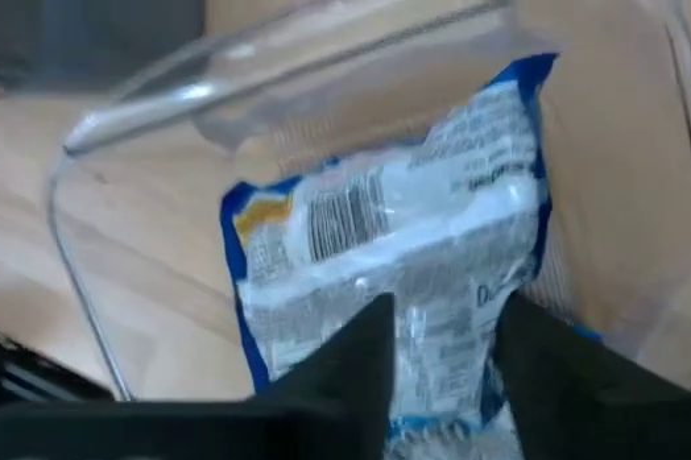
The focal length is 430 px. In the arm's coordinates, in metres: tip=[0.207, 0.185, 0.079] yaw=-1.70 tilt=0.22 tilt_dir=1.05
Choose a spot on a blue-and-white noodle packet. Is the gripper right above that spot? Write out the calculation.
Blue-and-white noodle packet: pixel (414, 222)
Spot straight below the gripper: (443, 311)
Offset right in the picture ≈ -0.009 m
Offset up in the picture ≈ 0.022 m
Picture right, in the arm's axes = (cos(yaw), sin(yaw)) = (cos(-1.70), sin(-1.70)) = (-0.129, -0.992)
Picture up, in the arm's axes = (-sin(yaw), cos(yaw)) = (0.992, -0.129)
Move = offset right × picture right + offset up × picture up = -0.009 × (-0.129, -0.992) + 0.022 × (0.992, -0.129) = (0.023, 0.006) m
Goal = tip + move = (0.207, 0.185) + (0.023, 0.006) = (0.230, 0.191) m
Length of the move = √(0.023² + 0.006²) = 0.024 m
Lined up (within 0.02 m)? 0.024 ≥ 0.02, so no
